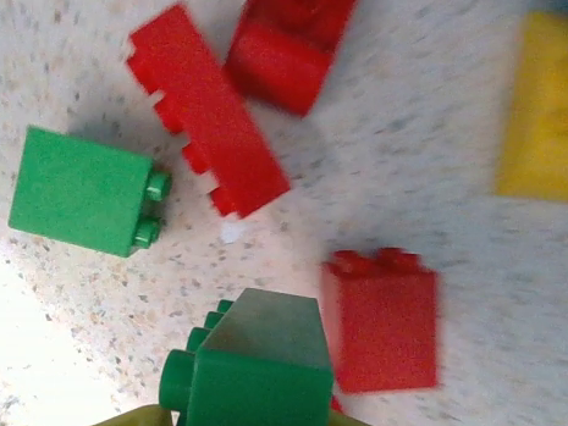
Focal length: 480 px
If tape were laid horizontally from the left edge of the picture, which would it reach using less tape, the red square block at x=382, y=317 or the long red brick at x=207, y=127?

the long red brick

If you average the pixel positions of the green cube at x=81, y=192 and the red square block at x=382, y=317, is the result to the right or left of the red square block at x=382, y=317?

left

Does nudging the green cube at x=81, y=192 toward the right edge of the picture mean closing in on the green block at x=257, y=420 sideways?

yes

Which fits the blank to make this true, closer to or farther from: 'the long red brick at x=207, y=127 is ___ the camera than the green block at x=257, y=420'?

farther from

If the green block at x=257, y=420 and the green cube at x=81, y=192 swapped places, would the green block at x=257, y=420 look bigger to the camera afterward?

no

